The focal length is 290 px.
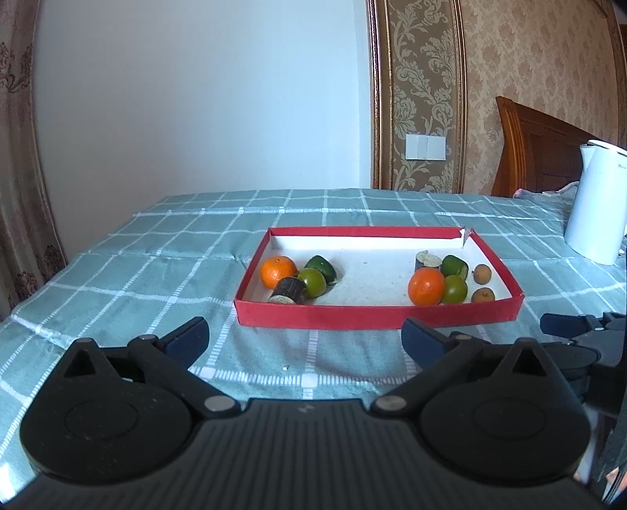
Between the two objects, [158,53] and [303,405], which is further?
[158,53]

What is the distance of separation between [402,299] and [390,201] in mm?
391

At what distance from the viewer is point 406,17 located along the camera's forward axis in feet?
2.366

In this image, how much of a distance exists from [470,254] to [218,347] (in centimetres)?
37.3

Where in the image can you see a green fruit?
(312, 281)

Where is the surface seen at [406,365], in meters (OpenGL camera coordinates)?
(0.090, -0.105, -0.234)

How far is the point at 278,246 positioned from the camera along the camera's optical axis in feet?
1.462

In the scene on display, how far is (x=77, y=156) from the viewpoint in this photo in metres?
0.784

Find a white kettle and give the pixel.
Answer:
[598,202]

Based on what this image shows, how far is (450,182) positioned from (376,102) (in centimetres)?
43.2

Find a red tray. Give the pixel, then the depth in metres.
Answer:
(376,316), 0.266 metres

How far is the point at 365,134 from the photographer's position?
36.47 inches

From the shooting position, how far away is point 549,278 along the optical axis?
331mm

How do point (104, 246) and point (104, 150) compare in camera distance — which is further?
point (104, 150)

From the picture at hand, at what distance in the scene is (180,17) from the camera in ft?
2.258

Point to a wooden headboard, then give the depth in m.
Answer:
(533, 149), 0.959 m

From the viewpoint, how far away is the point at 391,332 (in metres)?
0.276

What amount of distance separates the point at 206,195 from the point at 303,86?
481mm

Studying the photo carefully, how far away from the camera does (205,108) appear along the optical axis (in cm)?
84.0

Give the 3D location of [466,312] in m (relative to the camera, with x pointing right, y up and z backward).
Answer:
(0.162, -0.065, -0.258)

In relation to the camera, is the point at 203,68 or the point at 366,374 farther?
the point at 203,68
